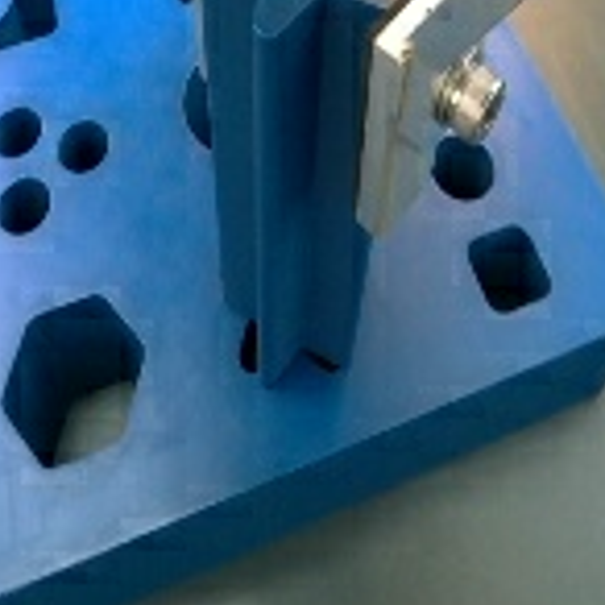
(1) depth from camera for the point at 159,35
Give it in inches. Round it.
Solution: About 10 inches
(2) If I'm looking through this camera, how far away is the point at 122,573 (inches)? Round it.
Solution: About 8 inches
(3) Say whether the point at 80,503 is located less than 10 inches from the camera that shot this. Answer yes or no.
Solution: Yes
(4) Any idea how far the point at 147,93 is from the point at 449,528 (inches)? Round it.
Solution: About 6 inches
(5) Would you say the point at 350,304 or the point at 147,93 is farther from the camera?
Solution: The point at 147,93
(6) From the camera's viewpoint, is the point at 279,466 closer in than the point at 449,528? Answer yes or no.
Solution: Yes
